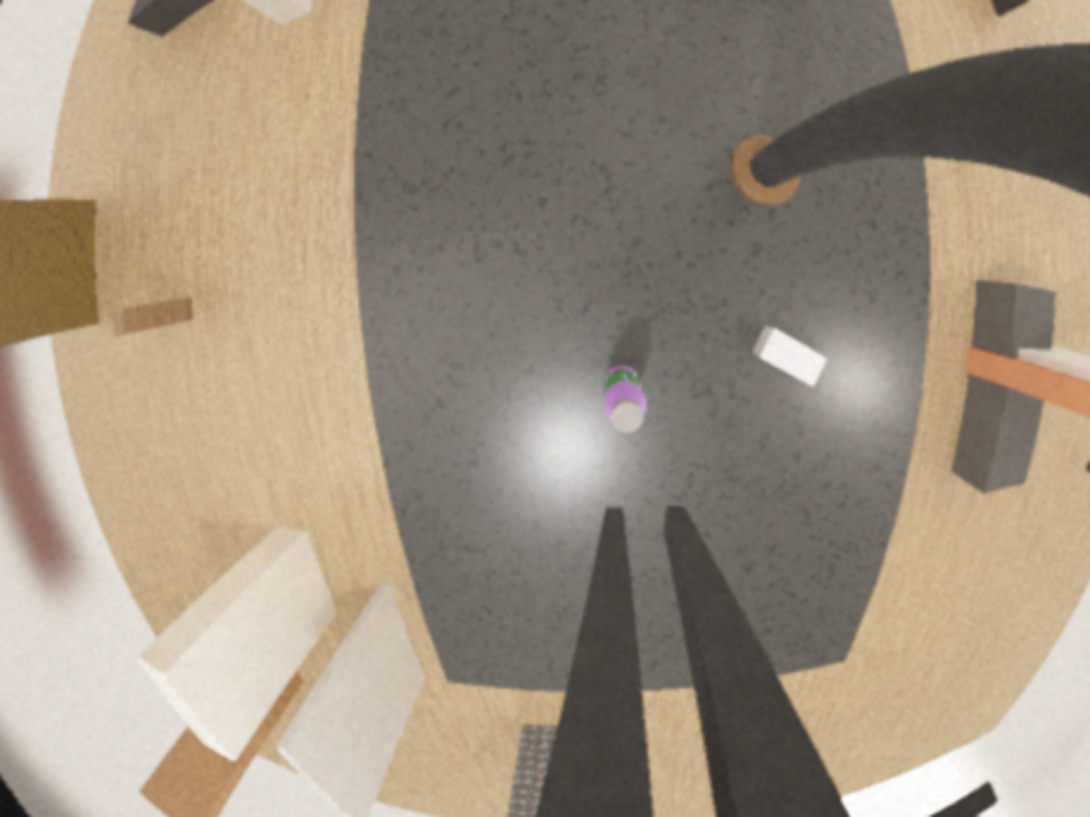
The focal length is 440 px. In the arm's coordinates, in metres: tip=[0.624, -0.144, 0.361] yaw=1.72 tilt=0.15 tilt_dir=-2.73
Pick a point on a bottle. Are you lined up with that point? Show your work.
Bottle: pixel (623, 397)
Spot straight below the gripper: (613, 334)
Offset right in the image ≈ 0.009 m
Offset up in the image ≈ -0.048 m
Image right, in the arm's axes = (cos(yaw), sin(yaw)) = (cos(1.72), sin(1.72)) = (-0.149, 0.989)
Image up, in the arm's axes = (-sin(yaw), cos(yaw)) = (-0.989, -0.149)
Move = offset right · image right + offset up · image up = 0.009 · (-0.149, 0.989) + (-0.048) · (-0.989, -0.149) = (0.046, 0.016) m
New position = tip + move = (0.624, -0.144) + (0.046, 0.016) = (0.670, -0.128) m
Distance to move = √(0.046² + 0.016²) = 0.049 m
Lined up (within 0.02 m)? 0.049 ≥ 0.02, so no
